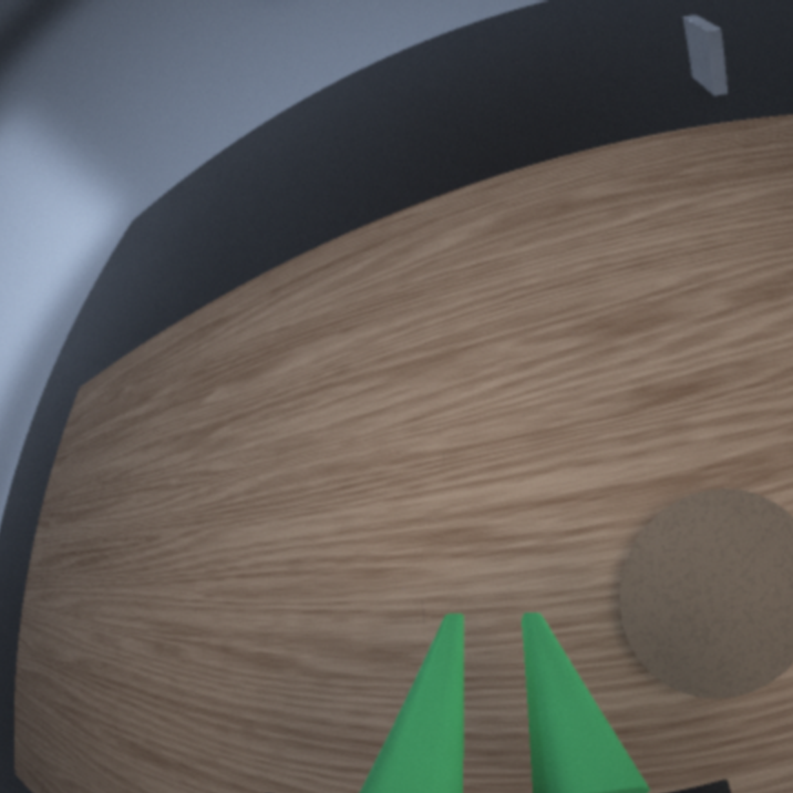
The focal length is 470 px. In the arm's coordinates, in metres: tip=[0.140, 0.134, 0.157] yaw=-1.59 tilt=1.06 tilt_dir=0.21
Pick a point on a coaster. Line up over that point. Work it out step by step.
Coaster: at (720, 593)
Where the gripper would land if lowered straight down: (540, 630)
Offset right in the image ≈ 0.079 m
Offset up in the image ≈ 0.007 m
Image right, in the arm's axes = (cos(yaw), sin(yaw)) = (cos(-1.59), sin(-1.59)) = (-0.019, -1.000)
Image up, in the arm's axes = (-sin(yaw), cos(yaw)) = (1.000, -0.019)
Move = offset right × image right + offset up × image up = 0.079 × (-0.019, -1.000) + 0.007 × (1.000, -0.019) = (0.005, -0.079) m
New position = tip + move = (0.140, 0.134) + (0.005, -0.079) = (0.145, 0.055) m
Length of the move = √(0.005² + (-0.079)²) = 0.079 m
Already lined up (within 0.02 m)? 0.079 ≥ 0.02, so no
